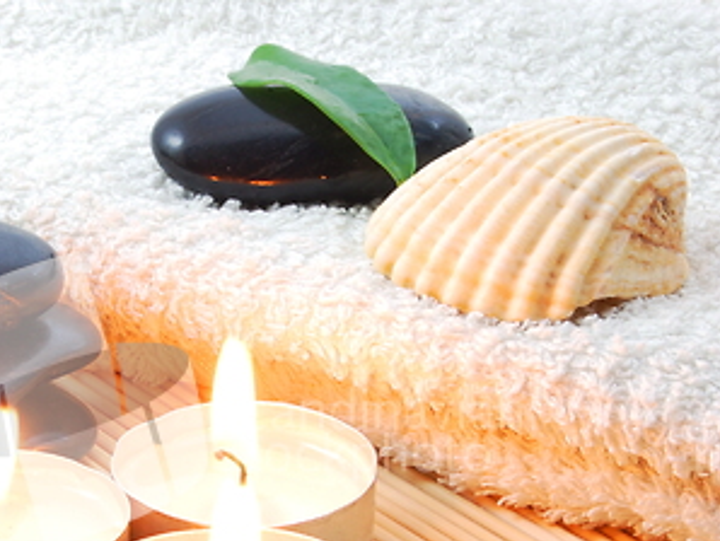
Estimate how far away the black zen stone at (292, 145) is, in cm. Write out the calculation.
Edge pixels: (151, 139), (473, 135)
Physical size ≈ 5.5 cm
Apparent size = √((473 − 151)² + (139 − 135)²) = 322 px
Focal length ≈ 3640 px
Depth = focal length × physical size / apparent size = 3640 × 5.5 / 322 = 62.2 cm
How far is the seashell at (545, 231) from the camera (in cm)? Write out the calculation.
Edge pixels: (368, 221), (684, 221)
Physical size ≈ 5.1 cm
Apparent size = 684 − 368 = 316 px
Depth = focal length × physical size / apparent size = 3640 × 5.1 / 316 = 58.7 cm
